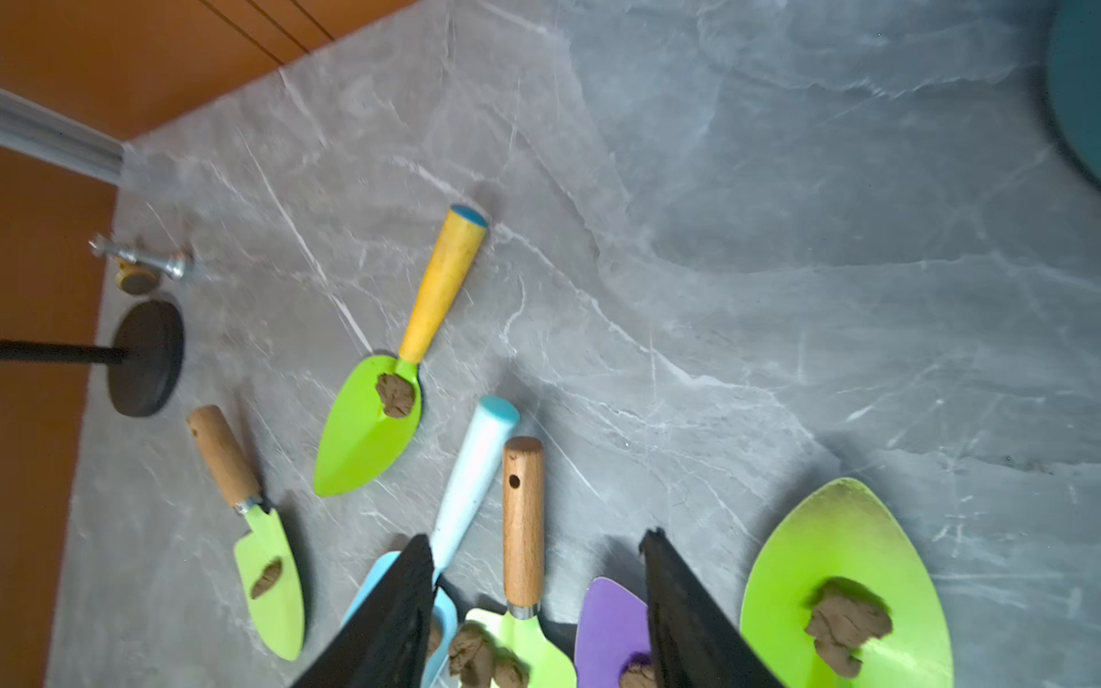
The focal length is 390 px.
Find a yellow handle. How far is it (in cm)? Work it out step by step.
Position in the image: (464, 225)
Endpoints: (405, 360), (472, 211)
Apparent span = sqrt((472 - 405)^2 + (360 - 211)^2) = 163 px
Physical span ≈ 10.3 cm
Distance from the camera = focal length * physical span / apparent span = 390 * 10.3 / 163 = 24.6 cm
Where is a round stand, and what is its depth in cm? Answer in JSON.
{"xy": [143, 362], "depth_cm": 38.3}
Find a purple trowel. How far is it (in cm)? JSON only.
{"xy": [613, 632], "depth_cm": 19.3}
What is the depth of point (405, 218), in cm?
29.4
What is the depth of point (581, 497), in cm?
21.7
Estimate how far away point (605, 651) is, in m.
0.20
